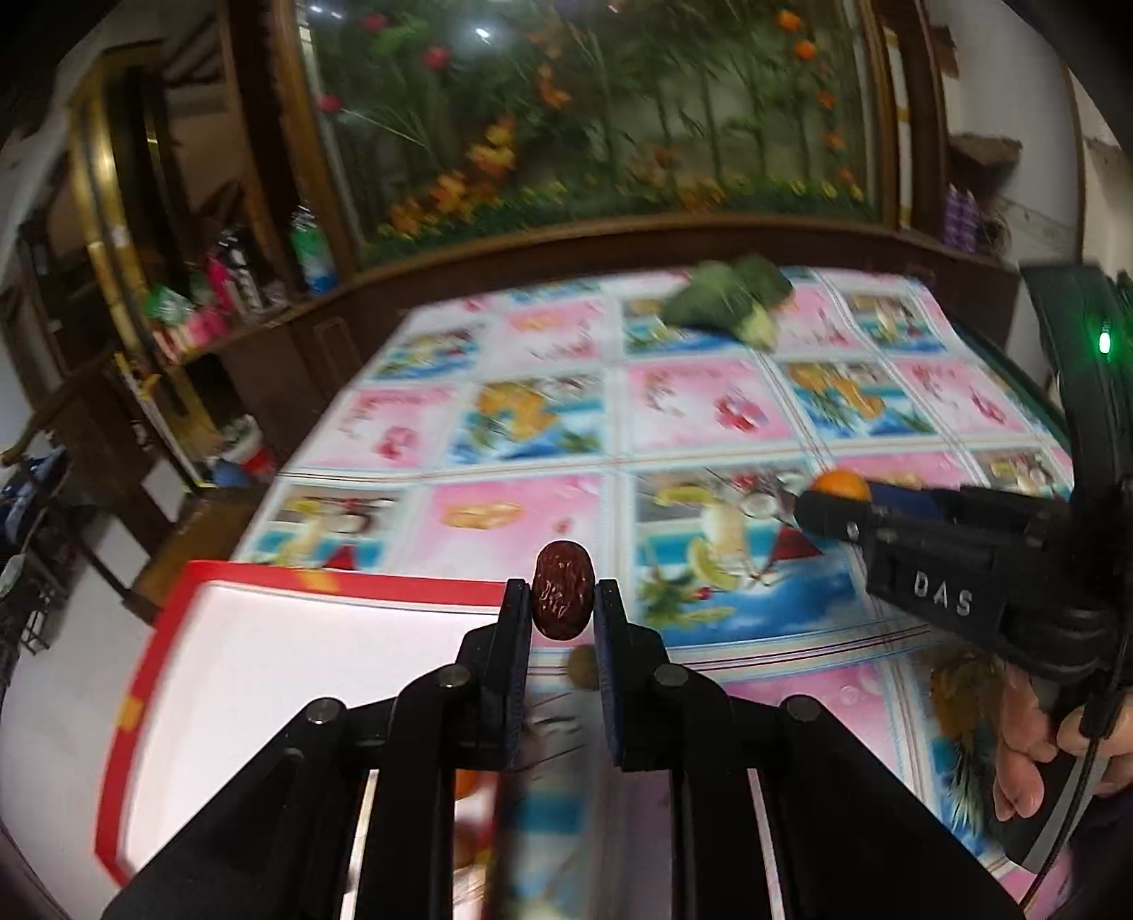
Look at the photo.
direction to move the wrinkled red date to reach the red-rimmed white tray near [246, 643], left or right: left
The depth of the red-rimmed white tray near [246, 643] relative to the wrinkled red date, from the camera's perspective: farther.
